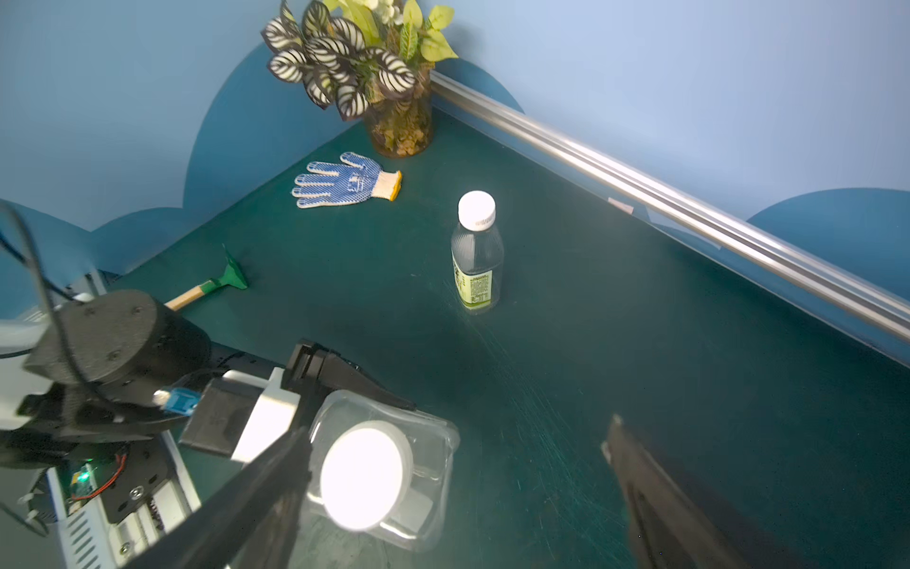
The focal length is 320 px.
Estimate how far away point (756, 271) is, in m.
0.48
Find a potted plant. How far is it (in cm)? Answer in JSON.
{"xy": [361, 60], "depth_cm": 48.0}
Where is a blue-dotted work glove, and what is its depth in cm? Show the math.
Pixel: (339, 184)
Edges: (295, 183), (400, 173)
Span in the image = √((400 − 295)² + (183 − 173)²) = 105 px
Actual span ≈ 22.4 cm
Depth = focal length × actual span ÷ span in the image = 320 × 22.4 ÷ 105 = 68.3 cm
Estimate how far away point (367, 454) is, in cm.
15.1
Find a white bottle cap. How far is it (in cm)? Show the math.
Pixel: (475, 204)
Edges: (458, 211), (495, 211)
Span in the image = 495 − 458 = 37 px
Actual span ≈ 4.0 cm
Depth = focal length × actual span ÷ span in the image = 320 × 4.0 ÷ 37 = 34.6 cm
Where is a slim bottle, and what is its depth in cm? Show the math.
Pixel: (478, 253)
Edges: (452, 255), (503, 249)
Span in the image = √((503 − 452)² + (255 − 249)²) = 51 px
Actual span ≈ 6.2 cm
Depth = focal length × actual span ÷ span in the image = 320 × 6.2 ÷ 51 = 38.9 cm
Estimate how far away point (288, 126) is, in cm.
68.0
